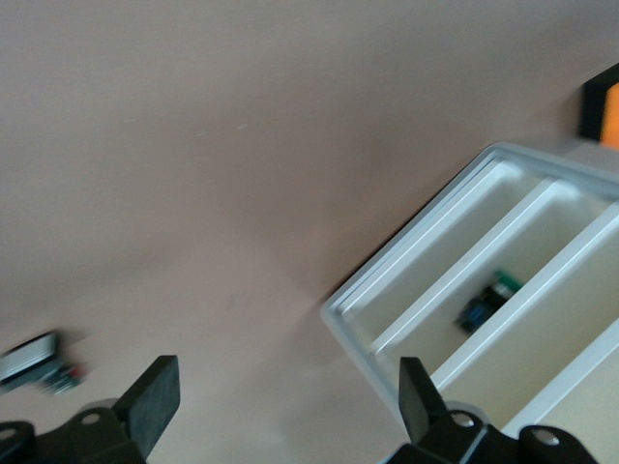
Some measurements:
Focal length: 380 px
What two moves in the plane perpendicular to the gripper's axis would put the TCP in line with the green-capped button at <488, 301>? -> 202 millimetres right, 30 millimetres down.
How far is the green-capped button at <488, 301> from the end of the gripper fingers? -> 316 millimetres.
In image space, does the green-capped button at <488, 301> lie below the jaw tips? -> No.
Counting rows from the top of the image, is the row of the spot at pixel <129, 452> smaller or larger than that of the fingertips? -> Larger.
